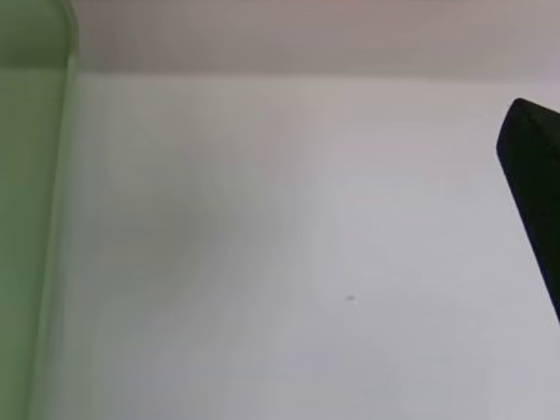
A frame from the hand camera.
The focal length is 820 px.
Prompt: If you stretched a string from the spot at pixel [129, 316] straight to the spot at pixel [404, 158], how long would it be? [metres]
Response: 0.122 metres

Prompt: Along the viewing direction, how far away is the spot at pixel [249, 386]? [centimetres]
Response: 30.6 centimetres

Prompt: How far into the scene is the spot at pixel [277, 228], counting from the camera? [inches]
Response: 12.6 inches

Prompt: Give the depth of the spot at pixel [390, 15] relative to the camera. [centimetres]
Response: 34.3 centimetres

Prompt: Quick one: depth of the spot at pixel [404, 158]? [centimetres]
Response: 32.9 centimetres

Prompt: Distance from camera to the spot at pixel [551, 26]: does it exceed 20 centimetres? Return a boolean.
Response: true

